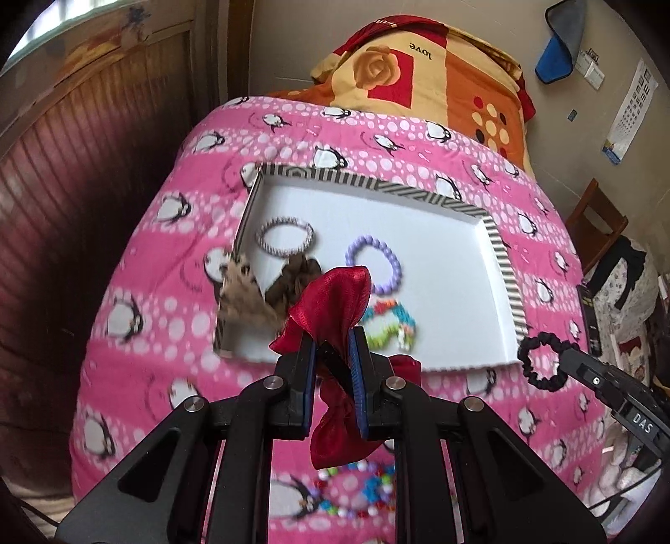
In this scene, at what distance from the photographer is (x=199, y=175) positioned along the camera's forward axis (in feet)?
0.957

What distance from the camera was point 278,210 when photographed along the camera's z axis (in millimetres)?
297

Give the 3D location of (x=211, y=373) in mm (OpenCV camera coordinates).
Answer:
(-106, 88, 199)

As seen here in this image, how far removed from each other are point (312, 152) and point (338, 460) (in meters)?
0.372

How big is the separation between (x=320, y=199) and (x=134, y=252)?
236 millimetres

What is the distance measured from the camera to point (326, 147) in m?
0.362

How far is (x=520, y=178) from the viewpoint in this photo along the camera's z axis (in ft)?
1.409

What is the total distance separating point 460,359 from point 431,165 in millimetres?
309

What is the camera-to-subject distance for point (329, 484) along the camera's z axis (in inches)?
6.63

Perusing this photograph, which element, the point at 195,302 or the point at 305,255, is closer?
the point at 195,302

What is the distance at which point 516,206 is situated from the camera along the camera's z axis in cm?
39.8

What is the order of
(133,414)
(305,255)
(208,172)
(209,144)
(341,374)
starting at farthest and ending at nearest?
(209,144) → (208,172) → (305,255) → (133,414) → (341,374)

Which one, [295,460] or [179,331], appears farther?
[179,331]

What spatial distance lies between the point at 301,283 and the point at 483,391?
0.235 m

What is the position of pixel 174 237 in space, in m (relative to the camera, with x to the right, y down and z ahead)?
(-0.174, -0.041, 0.246)

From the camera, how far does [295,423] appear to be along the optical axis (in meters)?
0.065

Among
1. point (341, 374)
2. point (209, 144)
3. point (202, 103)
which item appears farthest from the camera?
point (202, 103)

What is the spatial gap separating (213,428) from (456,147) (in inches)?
20.56

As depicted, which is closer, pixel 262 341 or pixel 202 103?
pixel 262 341

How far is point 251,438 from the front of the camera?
0.056m

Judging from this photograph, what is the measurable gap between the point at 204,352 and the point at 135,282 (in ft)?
0.361

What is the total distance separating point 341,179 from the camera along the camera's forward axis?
1.010 feet

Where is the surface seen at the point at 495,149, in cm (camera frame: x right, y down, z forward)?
(36.5, -27.9, 44.2)
